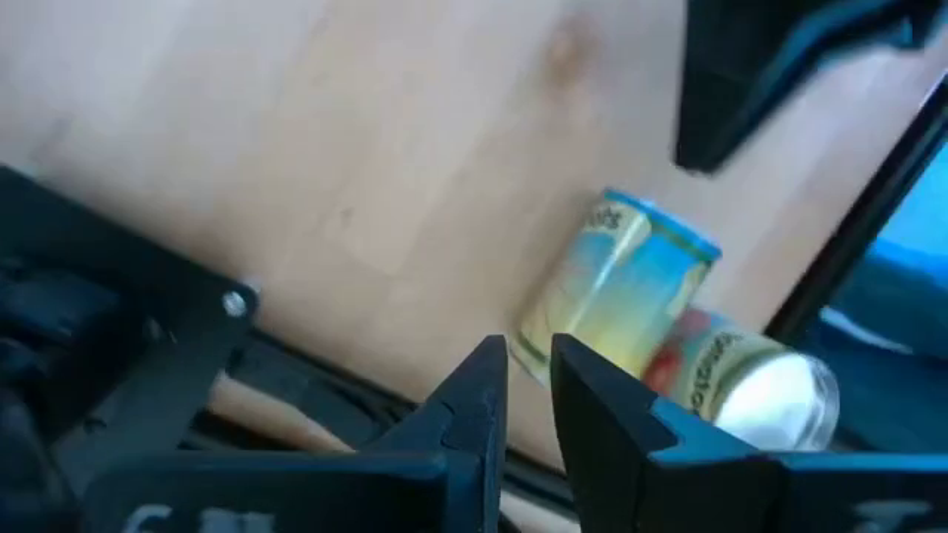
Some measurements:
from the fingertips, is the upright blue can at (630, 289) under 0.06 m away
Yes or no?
No.
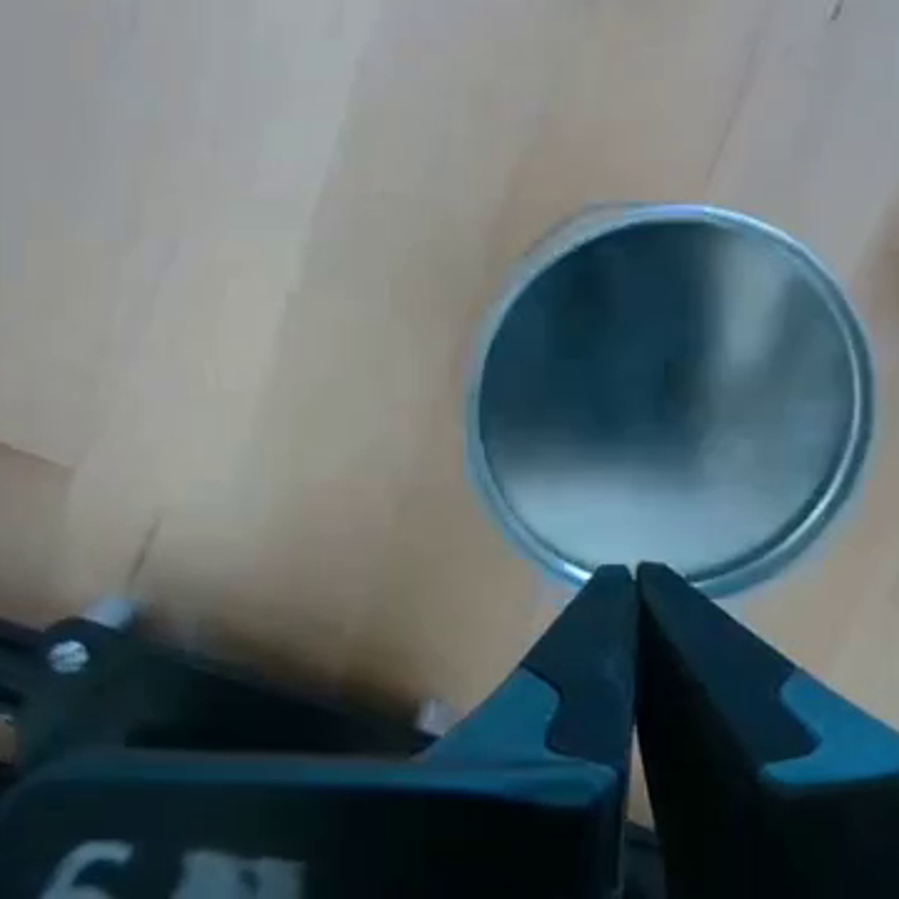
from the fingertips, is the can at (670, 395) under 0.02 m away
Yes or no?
No.
